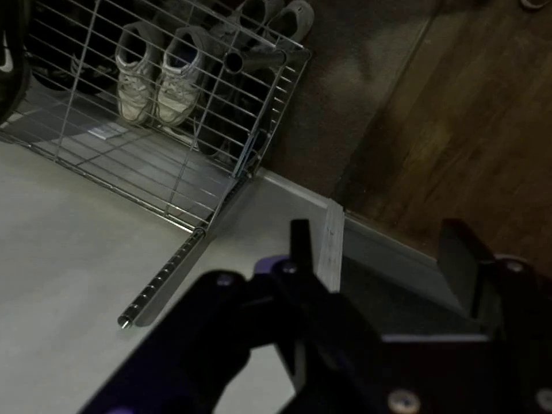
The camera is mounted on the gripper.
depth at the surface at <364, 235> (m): 1.57
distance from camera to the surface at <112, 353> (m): 0.59
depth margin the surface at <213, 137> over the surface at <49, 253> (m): 0.59
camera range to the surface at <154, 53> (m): 1.25
